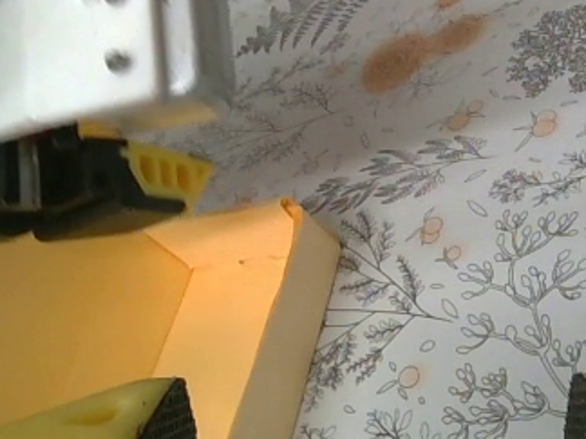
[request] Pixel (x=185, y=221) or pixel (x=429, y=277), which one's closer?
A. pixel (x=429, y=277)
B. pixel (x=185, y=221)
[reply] A.
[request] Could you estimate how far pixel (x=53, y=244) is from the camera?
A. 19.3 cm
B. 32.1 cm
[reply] B.
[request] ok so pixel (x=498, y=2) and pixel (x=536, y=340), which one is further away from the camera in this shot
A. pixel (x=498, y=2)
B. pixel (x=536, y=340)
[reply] A.
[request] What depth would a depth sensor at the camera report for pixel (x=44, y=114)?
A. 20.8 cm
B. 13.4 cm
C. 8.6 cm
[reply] A.
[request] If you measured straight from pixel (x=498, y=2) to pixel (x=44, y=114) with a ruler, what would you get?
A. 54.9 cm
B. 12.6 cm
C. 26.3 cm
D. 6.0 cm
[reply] C.
